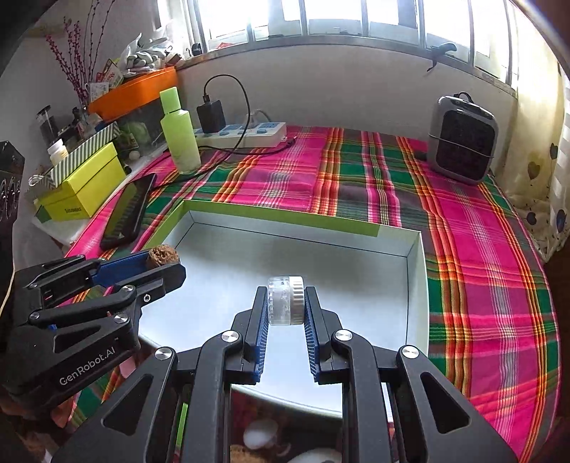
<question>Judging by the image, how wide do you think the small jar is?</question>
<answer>0.018 m</answer>
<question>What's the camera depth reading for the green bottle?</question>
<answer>0.288 m</answer>
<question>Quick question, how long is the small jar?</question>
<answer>0.026 m</answer>
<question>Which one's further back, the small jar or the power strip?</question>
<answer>the power strip</answer>
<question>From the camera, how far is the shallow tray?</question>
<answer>0.147 m</answer>
